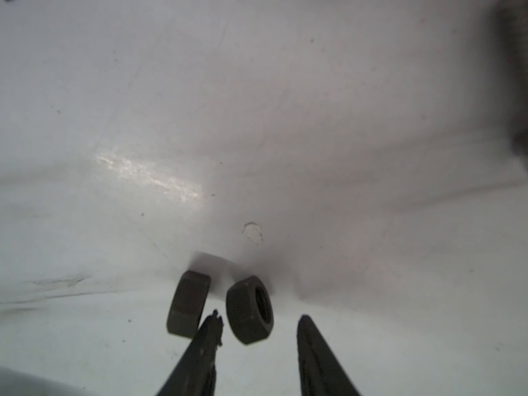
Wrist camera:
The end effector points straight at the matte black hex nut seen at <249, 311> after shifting 0.2 cm left and 1.3 cm up.
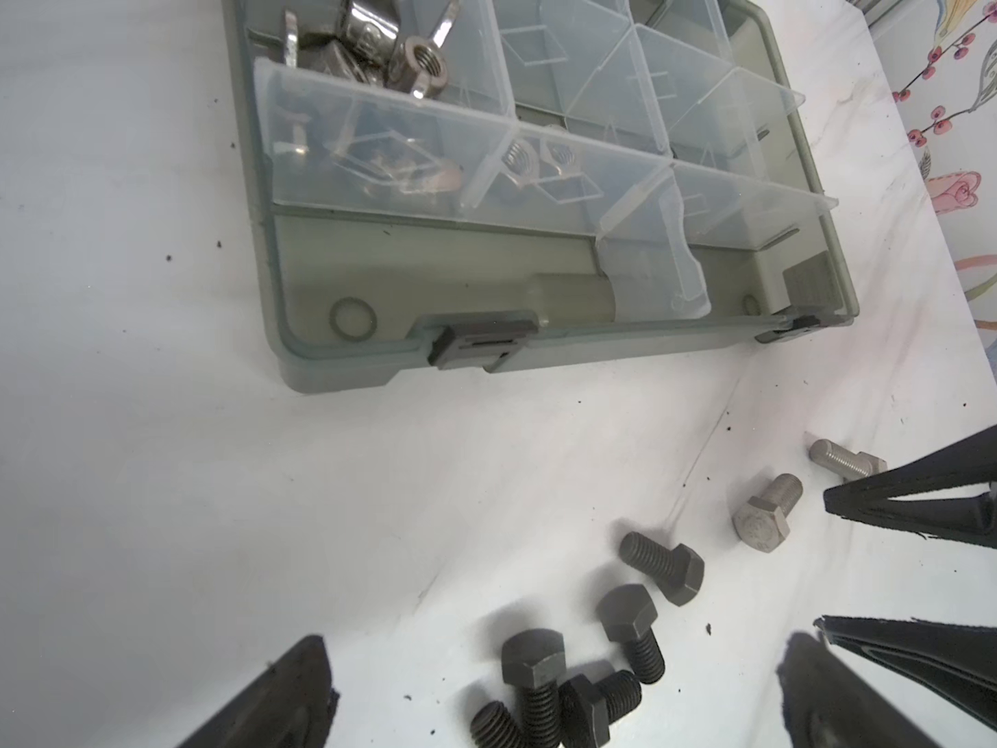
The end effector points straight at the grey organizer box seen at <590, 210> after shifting 1.7 cm right and 6.5 cm up.
